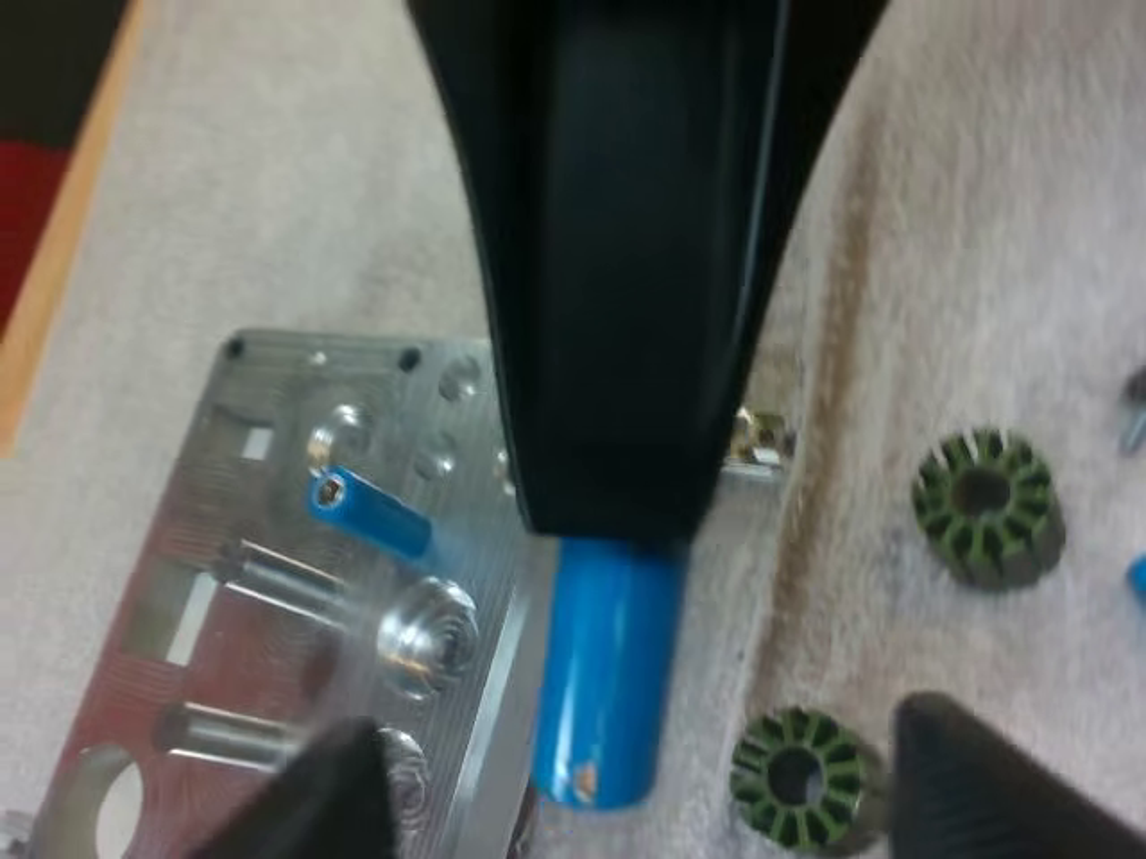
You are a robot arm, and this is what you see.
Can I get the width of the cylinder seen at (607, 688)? 0.6 in.
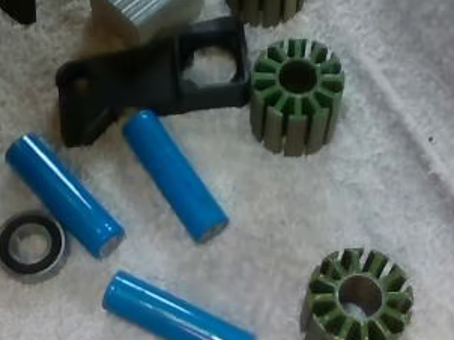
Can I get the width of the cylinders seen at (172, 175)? 0.7 in.
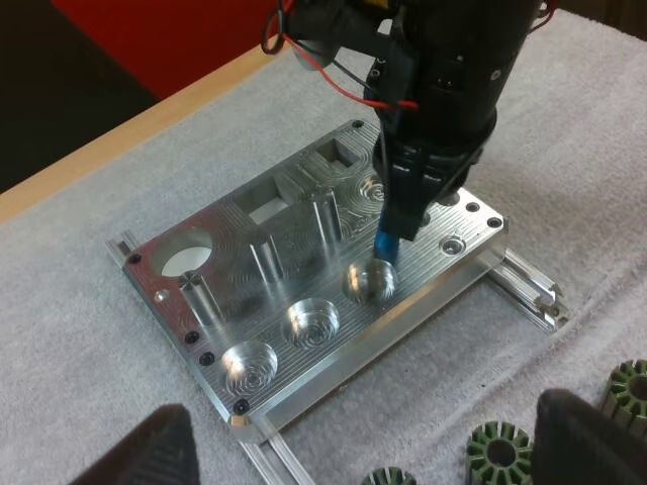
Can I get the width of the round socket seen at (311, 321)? 1.6 in.
